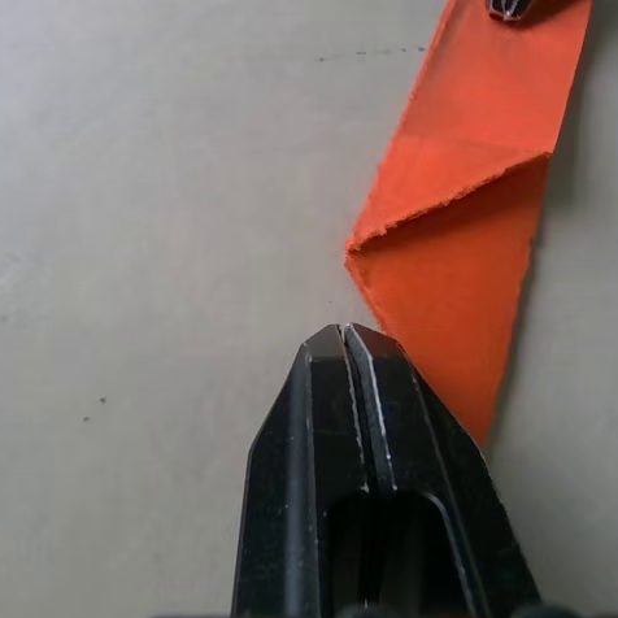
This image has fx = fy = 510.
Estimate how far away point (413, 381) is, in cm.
7.2
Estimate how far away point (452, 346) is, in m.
0.102
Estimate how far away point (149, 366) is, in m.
0.110
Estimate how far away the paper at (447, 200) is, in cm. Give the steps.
True size ~ 3.8 cm
Edge pixels: (374, 183), (537, 222)
Size in pixels = sqrt((537 - 374)**2 + (222 - 183)**2) = 168 px
Depth = focal length * true size / size in pixels = 510 * 3.8 / 168 = 11.5 cm
